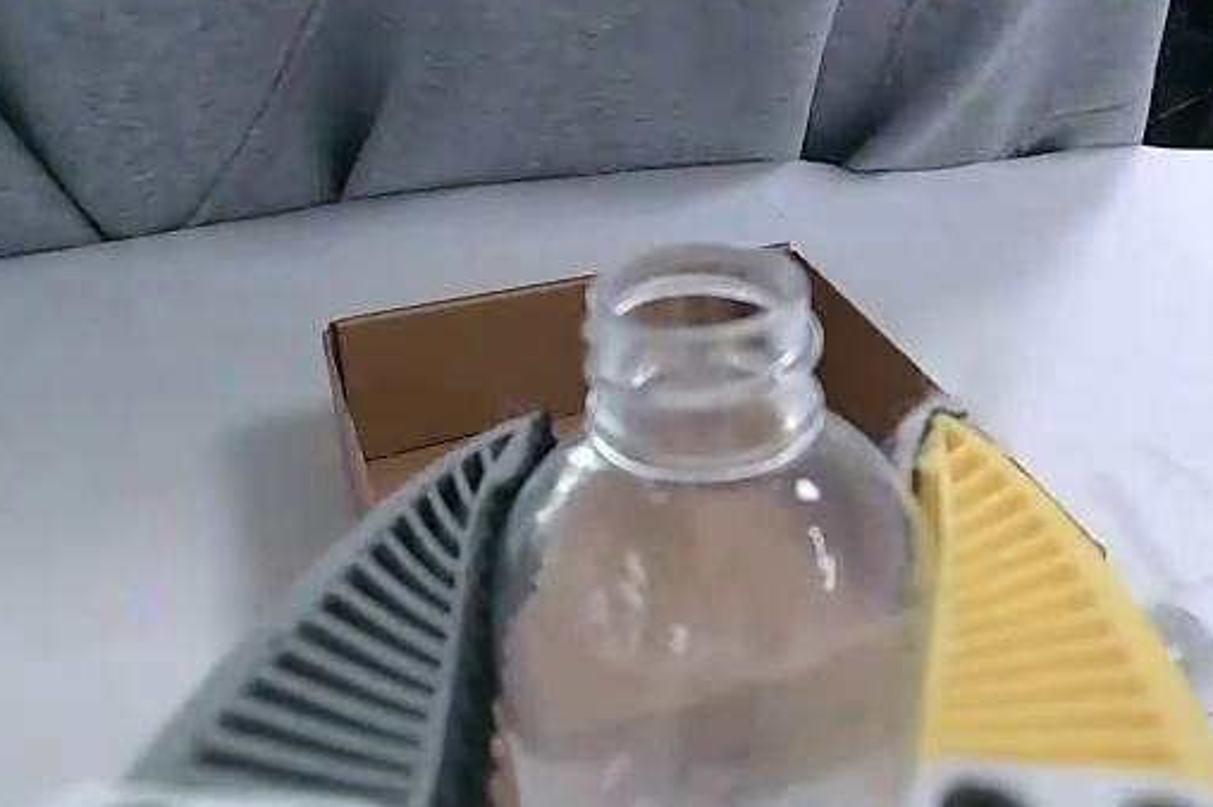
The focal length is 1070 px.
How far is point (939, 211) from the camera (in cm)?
52.5
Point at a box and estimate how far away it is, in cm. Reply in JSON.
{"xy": [395, 385], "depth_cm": 34.5}
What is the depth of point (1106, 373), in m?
0.402
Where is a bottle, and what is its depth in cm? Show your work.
Position in the image: (712, 583)
Edges: (502, 549), (922, 549)
Span in pixels = 922 - 502 = 420 px
Real span ~ 4.1 cm
Distance from the camera = focal length * real span / span in pixels = 1070 * 4.1 / 420 = 10.4 cm
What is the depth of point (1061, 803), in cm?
7.1
